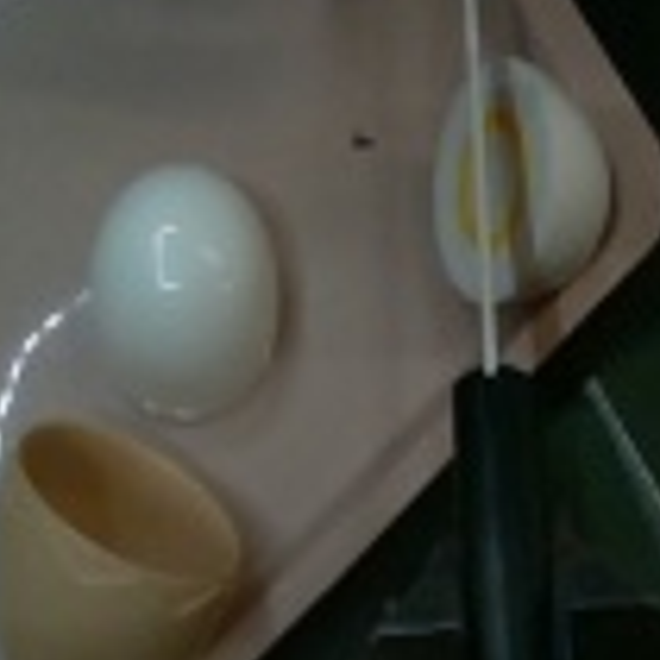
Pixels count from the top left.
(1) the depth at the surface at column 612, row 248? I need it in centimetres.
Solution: Approx. 23.5 centimetres
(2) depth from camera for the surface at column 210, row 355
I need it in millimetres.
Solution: Approx. 213 millimetres
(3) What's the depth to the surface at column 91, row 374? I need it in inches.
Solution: Approx. 9.1 inches
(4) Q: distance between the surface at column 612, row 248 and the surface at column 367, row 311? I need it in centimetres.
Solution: Approx. 6.1 centimetres
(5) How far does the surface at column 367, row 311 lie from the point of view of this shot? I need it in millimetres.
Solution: Approx. 235 millimetres
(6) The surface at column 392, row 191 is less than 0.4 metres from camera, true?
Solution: Yes
